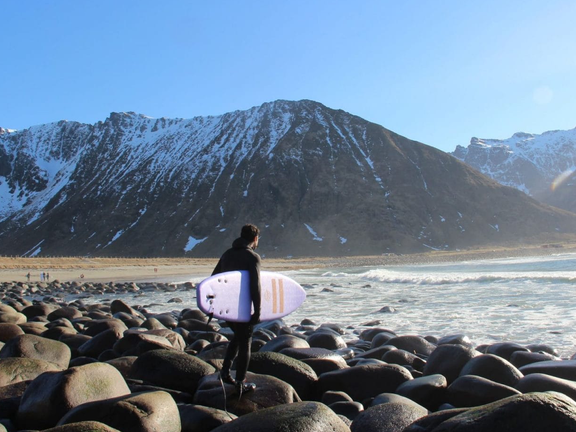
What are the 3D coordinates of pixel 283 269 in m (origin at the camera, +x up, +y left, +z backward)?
(-7.28, 0.50, -64.68)

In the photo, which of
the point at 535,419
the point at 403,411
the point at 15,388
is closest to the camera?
the point at 535,419

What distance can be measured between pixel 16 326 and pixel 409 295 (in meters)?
20.3

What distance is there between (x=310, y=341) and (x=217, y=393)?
18.4ft

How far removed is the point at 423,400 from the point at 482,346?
532 cm

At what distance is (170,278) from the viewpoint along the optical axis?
49575 mm

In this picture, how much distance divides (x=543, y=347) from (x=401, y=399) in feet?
21.0

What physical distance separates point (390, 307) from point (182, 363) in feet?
49.2

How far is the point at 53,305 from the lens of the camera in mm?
18437

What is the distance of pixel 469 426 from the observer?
11.9 feet

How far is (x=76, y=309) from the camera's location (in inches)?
635

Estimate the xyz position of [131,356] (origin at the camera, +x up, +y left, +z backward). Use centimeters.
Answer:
(-221, 244, -764)

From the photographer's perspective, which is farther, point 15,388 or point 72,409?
point 15,388

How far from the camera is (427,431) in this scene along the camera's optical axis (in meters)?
3.97

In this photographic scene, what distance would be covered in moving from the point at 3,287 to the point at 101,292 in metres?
7.44

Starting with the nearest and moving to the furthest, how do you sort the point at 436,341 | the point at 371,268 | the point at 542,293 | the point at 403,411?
the point at 403,411 → the point at 436,341 → the point at 542,293 → the point at 371,268

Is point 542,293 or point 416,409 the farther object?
point 542,293

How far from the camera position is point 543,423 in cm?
353

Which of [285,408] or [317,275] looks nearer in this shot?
[285,408]

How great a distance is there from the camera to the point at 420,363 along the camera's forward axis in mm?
8544

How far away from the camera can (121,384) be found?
581 cm

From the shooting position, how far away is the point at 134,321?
13984 mm

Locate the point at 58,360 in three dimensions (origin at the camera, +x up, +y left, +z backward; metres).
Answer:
(-2.38, 3.77, -8.08)
